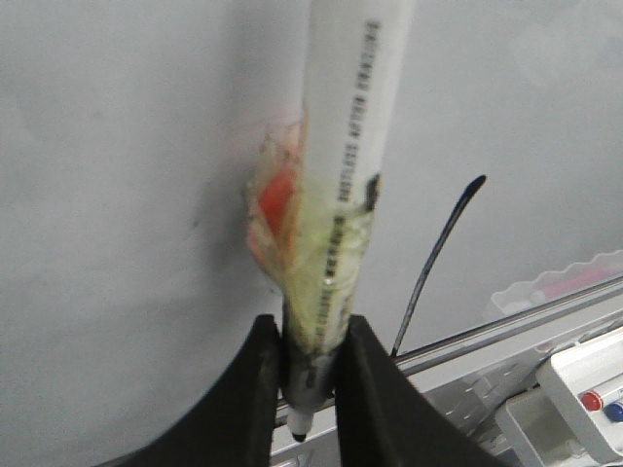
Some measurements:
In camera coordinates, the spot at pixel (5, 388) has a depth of 12.9 centimeters.
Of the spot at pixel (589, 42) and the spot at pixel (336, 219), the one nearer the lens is the spot at pixel (336, 219).
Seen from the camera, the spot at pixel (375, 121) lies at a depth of 7.3 centimeters.
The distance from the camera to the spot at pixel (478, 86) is 12.4 centimeters.
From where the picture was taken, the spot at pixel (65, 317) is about 11.9 centimeters away.
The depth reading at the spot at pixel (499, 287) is 23.0 centimeters.
